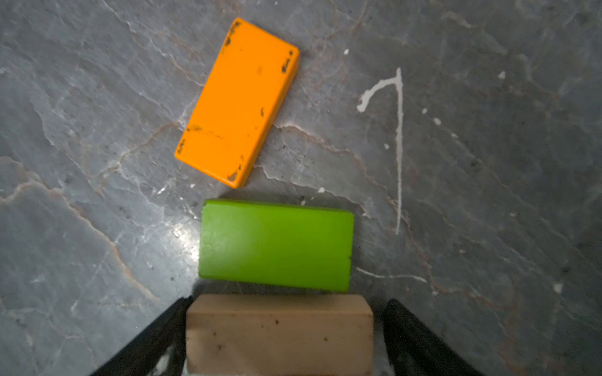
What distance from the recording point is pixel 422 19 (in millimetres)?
95

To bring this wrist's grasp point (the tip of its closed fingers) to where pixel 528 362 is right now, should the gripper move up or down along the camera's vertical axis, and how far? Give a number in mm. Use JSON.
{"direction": "down", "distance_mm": 23}

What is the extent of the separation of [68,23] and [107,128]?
50 mm

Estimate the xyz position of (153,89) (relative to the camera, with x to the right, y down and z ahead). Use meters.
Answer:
(-0.063, -0.043, 0.098)

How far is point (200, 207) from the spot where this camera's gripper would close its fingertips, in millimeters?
58

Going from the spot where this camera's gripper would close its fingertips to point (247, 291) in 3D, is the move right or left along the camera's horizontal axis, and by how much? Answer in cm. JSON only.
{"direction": "left", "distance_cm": 1.8}

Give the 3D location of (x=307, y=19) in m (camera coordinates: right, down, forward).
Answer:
(0.009, -0.072, 0.096)

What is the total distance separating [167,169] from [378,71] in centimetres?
10.6

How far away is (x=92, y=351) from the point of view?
0.100m

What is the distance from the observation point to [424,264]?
9.6cm

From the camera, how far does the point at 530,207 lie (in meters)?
0.095

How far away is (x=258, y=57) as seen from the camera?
0.274 feet

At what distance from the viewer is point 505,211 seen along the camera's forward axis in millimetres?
95

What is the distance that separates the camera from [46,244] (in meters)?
0.100

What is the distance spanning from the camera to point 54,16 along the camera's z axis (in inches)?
3.89

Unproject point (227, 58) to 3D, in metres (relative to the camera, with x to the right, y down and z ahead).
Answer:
(-0.024, -0.049, 0.084)

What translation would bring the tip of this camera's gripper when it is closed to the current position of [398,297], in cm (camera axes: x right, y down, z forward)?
(5.1, -0.3, 0.2)

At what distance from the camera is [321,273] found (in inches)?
3.26

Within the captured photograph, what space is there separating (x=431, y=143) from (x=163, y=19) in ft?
0.441

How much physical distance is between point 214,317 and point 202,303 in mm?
11

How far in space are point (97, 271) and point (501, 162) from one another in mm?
193

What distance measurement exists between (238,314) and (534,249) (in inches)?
5.21
